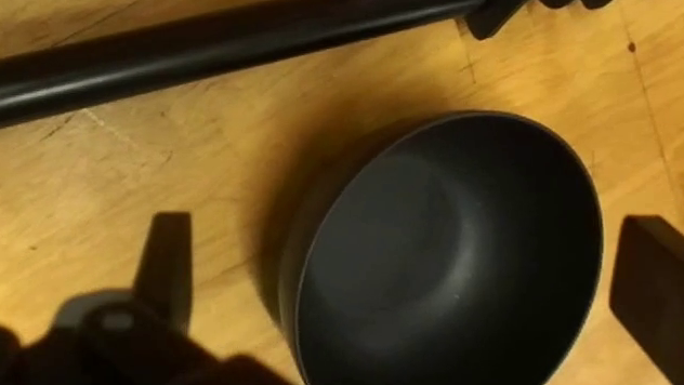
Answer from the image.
[request] Find the depth of the point at (337, 366). A rough figure will do.
[reply] 42 centimeters.
[request] Find the depth of the clamp at (115, 66). A rough figure will do.
[reply] 31 centimeters.
[request] Find the depth of the point at (531, 65). A rough figure will do.
[reply] 44 centimeters.
[request] Find the depth of the point at (288, 317). A rough figure will do.
[reply] 36 centimeters.
[request] Find the depth of the point at (123, 189). A rough figure will do.
[reply] 37 centimeters.
[request] Find the depth of the point at (246, 111). A rough figure will do.
[reply] 38 centimeters.
